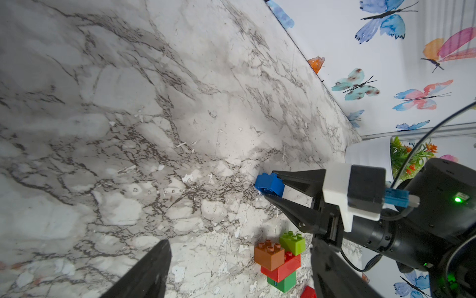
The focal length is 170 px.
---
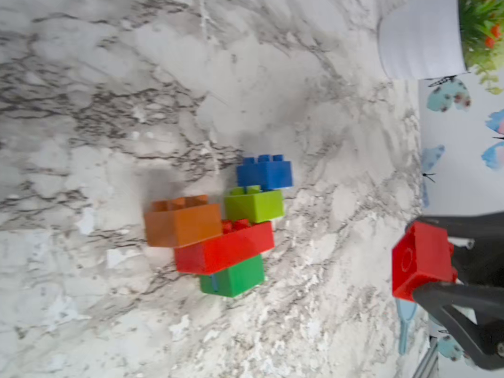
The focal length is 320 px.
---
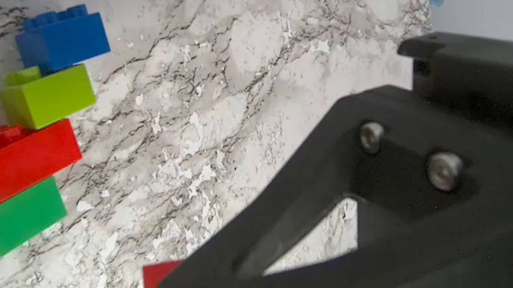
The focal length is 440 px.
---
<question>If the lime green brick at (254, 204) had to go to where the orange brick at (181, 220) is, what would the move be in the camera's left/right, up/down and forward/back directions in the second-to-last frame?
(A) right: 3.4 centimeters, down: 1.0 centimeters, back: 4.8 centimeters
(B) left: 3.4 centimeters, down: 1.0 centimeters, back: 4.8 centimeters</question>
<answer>(B)</answer>
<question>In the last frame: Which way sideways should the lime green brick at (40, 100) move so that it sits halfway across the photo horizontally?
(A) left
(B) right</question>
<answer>(B)</answer>
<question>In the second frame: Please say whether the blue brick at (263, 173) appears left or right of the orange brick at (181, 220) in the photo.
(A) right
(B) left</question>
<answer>(A)</answer>
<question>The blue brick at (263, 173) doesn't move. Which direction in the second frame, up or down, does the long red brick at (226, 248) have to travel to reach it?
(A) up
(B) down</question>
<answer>(A)</answer>
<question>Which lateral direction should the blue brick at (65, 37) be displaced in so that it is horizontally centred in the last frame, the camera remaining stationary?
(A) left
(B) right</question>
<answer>(B)</answer>
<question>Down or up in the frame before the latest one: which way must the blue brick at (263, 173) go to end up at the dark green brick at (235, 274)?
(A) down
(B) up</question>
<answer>(A)</answer>
